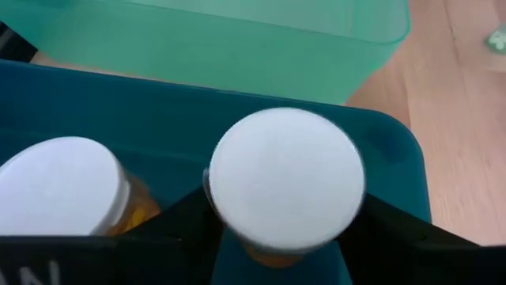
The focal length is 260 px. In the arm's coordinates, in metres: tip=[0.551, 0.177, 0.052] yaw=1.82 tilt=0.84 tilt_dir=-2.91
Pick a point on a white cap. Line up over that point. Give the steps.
White cap: pixel (285, 178)
Going straight down, the gripper lands at: (278, 190)
Error right in the image ≈ -0.002 m
Error up in the image ≈ -0.010 m, after correcting for the viewing angle (in raw pixels, the point is above the landing spot)
Image right, in the arm's axes = (cos(yaw), sin(yaw)) = (cos(1.82), sin(1.82)) = (-0.247, 0.969)
Image up, in the arm's axes = (-sin(yaw), cos(yaw)) = (-0.969, -0.247)
Move = error right × image right + error up × image up = -0.002 × (-0.247, 0.969) + (-0.010) × (-0.969, -0.247) = (0.010, 0.001) m
Goal = tip + move = (0.551, 0.177) + (0.010, 0.001) = (0.561, 0.178) m
Length of the move = √(0.010² + 0.001²) = 0.010 m
Lined up already (within 0.02 m)? 0.010 < 0.02, so yes
